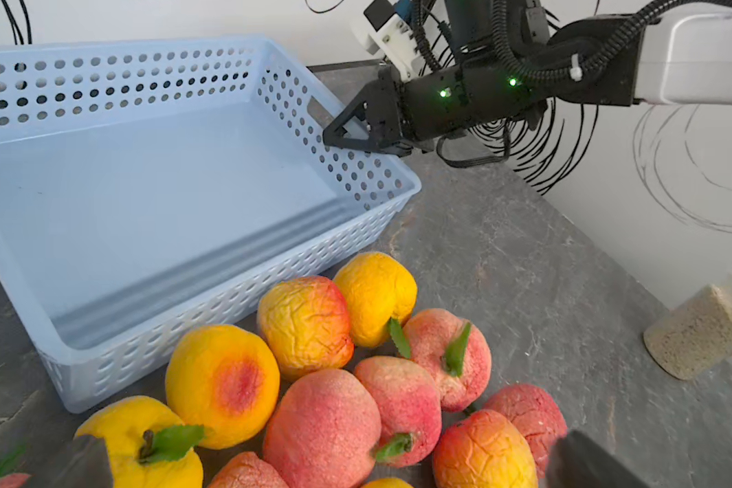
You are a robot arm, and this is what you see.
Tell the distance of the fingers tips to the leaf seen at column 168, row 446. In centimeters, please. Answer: 17.0
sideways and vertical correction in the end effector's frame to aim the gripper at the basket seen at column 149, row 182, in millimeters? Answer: left by 163, then down by 98
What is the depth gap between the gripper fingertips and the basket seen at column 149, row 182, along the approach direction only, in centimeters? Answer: 32.2
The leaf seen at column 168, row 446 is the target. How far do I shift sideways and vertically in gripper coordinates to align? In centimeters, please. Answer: left by 7.9, then down by 12.2
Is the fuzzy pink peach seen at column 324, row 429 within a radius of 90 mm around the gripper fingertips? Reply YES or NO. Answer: NO
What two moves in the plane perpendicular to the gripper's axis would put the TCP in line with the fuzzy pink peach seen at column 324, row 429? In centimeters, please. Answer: left by 0.1, then down by 15.2
